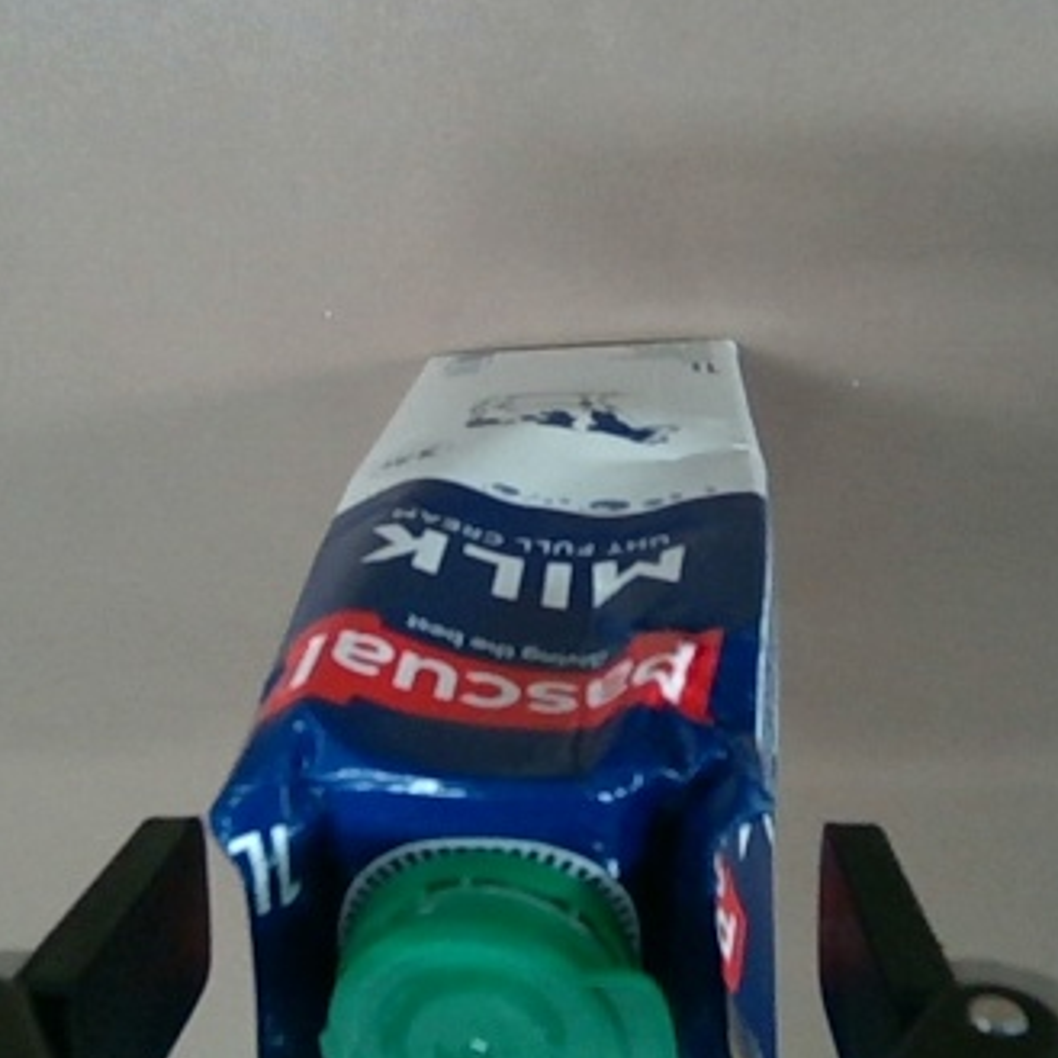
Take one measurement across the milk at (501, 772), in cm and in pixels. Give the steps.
Real size ≈ 5.8 cm
Edges: (229, 776), (772, 769)
Size in pixels = √((772 − 229)² + (776 − 769)²) = 543 px
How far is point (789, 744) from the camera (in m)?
0.335
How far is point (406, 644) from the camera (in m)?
0.153
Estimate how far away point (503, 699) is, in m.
0.145
